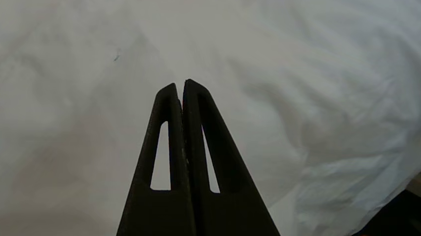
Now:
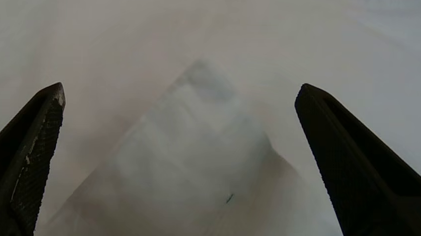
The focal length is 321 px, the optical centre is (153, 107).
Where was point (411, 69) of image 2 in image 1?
[229, 16]
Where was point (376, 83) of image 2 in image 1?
[210, 23]
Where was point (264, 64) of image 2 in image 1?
[142, 9]
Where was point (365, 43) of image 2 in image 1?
out of view
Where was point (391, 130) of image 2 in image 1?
[217, 50]
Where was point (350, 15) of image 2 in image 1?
out of view
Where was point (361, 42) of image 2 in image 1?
out of view
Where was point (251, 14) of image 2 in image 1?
out of view
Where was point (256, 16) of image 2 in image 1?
out of view
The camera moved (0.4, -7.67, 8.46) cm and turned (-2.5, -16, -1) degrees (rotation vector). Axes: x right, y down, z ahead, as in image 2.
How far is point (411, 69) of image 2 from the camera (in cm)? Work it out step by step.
Same point in image 1: (229, 16)
Lens distortion: small
With the camera's turn undone = (229, 16) rotated by (2.5, 16, 1) degrees = (337, -9)
Parallax in y = -9 - 69 = -78 px
Pixels from centre = -9 - 107 = -116 px
Depth = (focal length × move down - pixels from centre × move ahead) / parallax = (321 × (-7.67) - (-116) × 8.46) / (-78) = (-2462.07 - (-981.36)) / (-78) = -1480.71 / (-78) = 19.0 cm
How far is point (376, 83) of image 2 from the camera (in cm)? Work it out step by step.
Same point in image 1: (210, 23)
Lens distortion: small
With the camera's turn undone = (210, 23) rotated by (2.5, 16, 1) degrees = (313, 1)
Parallax in y = 1 - 83 = -82 px
Pixels from centre = 1 - 107 = -106 px
Depth = (focal length × move down - pixels from centre × move ahead) / parallax = (321 × (-7.67) - (-106) × 8.46) / (-82) = (-2462.07 - (-896.76)) / (-82) = -1565.31 / (-82) = 19.1 cm
